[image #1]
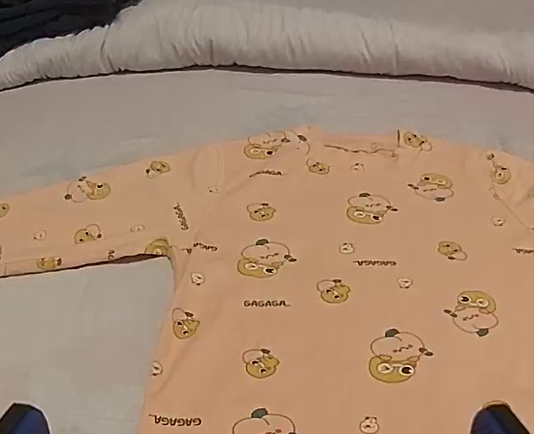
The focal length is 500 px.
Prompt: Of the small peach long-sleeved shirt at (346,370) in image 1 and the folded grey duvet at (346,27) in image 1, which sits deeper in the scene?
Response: folded grey duvet

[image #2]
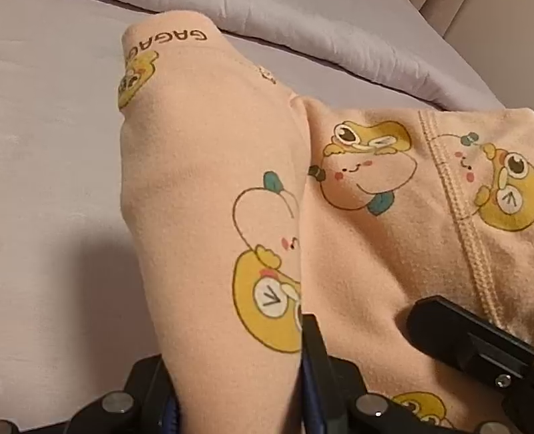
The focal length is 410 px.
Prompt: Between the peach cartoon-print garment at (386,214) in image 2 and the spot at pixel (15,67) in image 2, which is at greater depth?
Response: spot at pixel (15,67) in image 2

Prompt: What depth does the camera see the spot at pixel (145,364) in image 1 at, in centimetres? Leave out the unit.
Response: 27.5

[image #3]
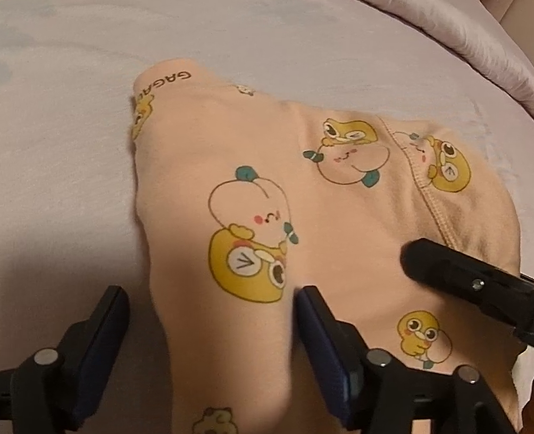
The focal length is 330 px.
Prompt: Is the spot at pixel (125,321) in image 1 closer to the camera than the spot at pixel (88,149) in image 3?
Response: no

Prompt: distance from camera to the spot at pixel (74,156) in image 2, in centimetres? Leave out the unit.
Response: 26.7

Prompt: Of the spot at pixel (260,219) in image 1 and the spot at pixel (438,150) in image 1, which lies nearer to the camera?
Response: spot at pixel (260,219) in image 1

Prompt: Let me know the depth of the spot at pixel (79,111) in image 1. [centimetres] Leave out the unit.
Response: 48.8

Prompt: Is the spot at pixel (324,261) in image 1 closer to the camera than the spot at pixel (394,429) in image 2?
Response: no

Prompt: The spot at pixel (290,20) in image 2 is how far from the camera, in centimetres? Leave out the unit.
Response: 52.1

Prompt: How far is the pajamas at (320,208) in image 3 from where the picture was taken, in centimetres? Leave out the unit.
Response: 14.0

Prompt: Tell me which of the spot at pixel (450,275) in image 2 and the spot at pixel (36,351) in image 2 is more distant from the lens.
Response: spot at pixel (36,351) in image 2

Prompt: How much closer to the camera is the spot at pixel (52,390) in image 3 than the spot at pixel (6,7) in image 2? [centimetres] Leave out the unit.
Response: 28.2

